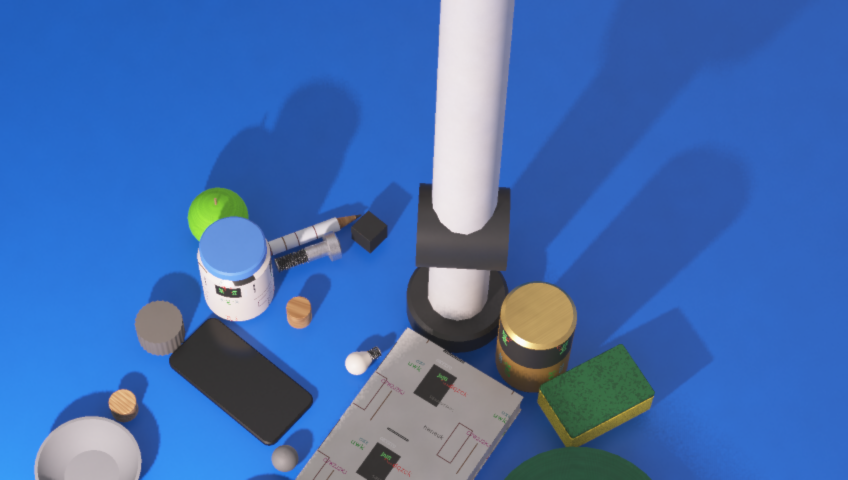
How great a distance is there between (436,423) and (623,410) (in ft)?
0.604

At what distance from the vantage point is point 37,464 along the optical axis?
180.2 cm

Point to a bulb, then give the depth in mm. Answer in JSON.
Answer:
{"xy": [361, 360], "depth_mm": 1871}

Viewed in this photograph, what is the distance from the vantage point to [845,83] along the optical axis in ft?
6.779

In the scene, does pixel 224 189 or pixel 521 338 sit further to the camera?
pixel 224 189

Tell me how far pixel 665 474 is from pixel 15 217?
0.727 m

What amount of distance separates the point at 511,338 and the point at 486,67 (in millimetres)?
331

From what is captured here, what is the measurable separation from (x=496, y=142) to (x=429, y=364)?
301 millimetres

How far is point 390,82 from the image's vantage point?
2056mm

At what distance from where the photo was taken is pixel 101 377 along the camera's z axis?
1.881 metres

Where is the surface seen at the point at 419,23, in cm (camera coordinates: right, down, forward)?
(-0.5, -24.3, 209.5)

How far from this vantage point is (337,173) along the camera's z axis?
6.560 feet

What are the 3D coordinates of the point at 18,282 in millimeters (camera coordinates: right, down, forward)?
(-420, 44, 1930)

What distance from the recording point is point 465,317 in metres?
1.877

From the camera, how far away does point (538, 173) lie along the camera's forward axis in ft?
6.575

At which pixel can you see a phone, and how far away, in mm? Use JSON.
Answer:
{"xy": [241, 381], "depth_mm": 1873}

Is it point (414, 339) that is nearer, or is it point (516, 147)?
point (414, 339)

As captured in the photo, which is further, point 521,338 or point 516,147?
point 516,147

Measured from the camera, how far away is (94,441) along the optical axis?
1.838 metres
